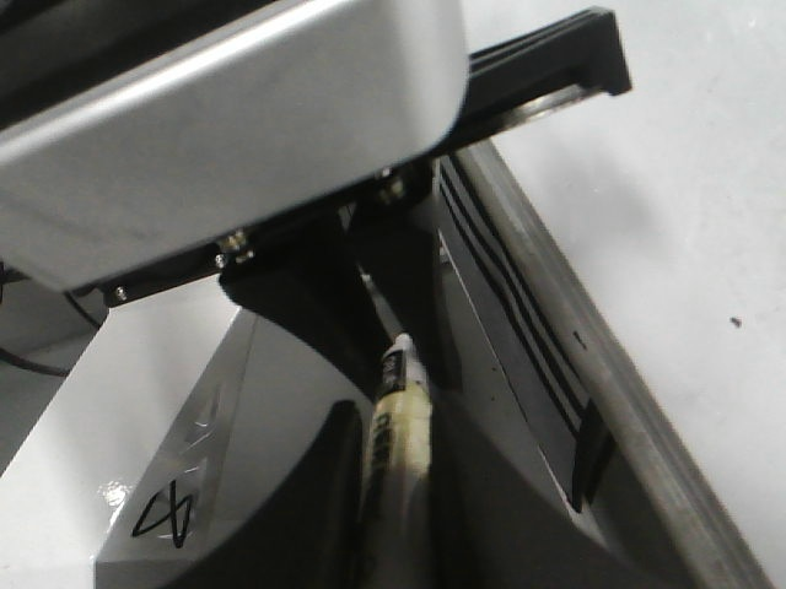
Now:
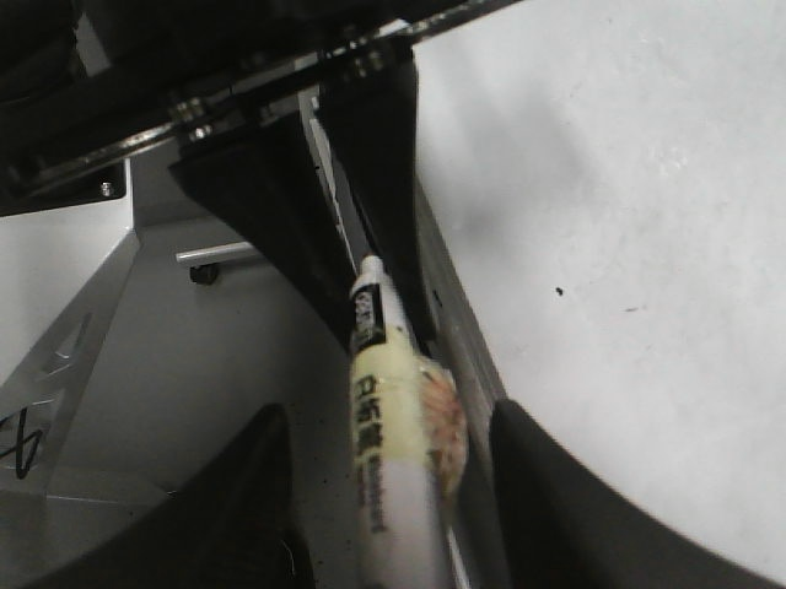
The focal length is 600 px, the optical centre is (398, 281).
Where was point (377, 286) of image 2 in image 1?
moved
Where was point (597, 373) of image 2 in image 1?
out of view
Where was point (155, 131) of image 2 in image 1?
moved
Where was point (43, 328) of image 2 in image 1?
[181, 403]
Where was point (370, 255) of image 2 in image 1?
moved
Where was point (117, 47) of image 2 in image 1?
moved
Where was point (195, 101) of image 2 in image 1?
moved
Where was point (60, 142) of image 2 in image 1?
moved
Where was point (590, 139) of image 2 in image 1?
[744, 137]
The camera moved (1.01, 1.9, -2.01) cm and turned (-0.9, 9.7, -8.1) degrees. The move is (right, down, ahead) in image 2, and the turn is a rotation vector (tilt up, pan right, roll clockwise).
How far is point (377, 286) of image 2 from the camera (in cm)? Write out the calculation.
Same point in image 1: it moved, so can't triangulate
Depth by eye ≈ 16.1 cm
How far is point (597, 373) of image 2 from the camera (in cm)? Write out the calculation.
Same point in image 1: out of view, so can't triangulate
Depth by eye ≈ 21.8 cm
